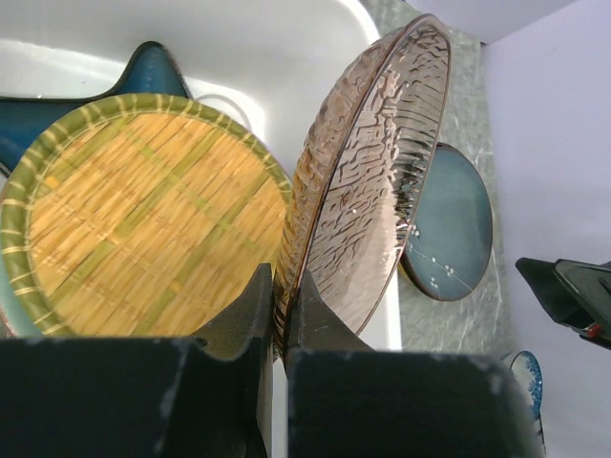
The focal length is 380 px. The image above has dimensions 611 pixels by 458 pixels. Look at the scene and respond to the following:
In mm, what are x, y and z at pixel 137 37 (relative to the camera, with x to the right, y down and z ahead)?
(-124, -145, 276)

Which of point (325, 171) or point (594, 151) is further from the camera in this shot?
point (594, 151)

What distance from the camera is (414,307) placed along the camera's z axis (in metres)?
0.531

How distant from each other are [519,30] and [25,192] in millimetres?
807

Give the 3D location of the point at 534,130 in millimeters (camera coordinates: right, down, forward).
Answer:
(418, -184, 672)

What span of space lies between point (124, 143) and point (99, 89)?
0.353ft

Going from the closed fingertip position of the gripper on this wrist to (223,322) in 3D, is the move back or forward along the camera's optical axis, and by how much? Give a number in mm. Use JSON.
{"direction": "back", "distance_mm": 60}

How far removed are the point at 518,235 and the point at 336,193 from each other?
0.663m

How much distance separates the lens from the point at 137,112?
227 millimetres

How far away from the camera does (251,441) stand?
73mm

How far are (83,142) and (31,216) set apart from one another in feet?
0.158

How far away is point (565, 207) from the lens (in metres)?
0.643

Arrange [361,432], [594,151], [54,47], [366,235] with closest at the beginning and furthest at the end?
[361,432] < [366,235] < [54,47] < [594,151]

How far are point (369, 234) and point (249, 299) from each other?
11.7 centimetres

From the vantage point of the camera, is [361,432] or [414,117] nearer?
[361,432]

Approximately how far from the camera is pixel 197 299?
0.783ft

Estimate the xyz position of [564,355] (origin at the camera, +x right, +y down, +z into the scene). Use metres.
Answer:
(0.470, 0.224, 0.667)

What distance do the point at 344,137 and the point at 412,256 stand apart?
39.5cm

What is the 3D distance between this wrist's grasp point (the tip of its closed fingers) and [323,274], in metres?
0.037

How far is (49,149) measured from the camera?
0.194 m

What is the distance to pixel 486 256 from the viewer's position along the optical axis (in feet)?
1.846

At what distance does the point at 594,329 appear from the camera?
0.354 m

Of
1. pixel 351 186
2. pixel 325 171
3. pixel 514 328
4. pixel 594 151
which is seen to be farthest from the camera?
pixel 514 328

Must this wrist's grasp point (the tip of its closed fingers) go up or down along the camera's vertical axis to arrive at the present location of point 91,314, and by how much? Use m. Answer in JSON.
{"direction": "down", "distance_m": 0.027}

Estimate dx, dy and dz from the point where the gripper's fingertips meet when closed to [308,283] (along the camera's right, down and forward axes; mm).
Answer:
(7, -1, -29)

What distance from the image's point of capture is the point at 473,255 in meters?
0.553
